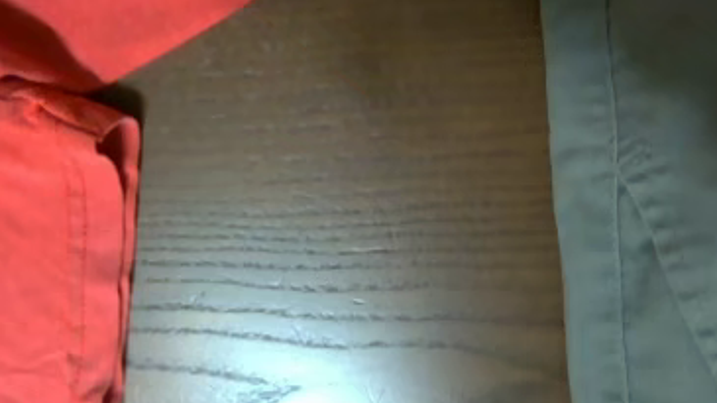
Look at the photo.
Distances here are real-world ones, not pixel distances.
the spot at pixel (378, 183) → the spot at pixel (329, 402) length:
78 millimeters
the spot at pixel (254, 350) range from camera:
217 millimeters
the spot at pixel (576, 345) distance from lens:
209 millimeters
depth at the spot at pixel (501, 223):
204 millimeters
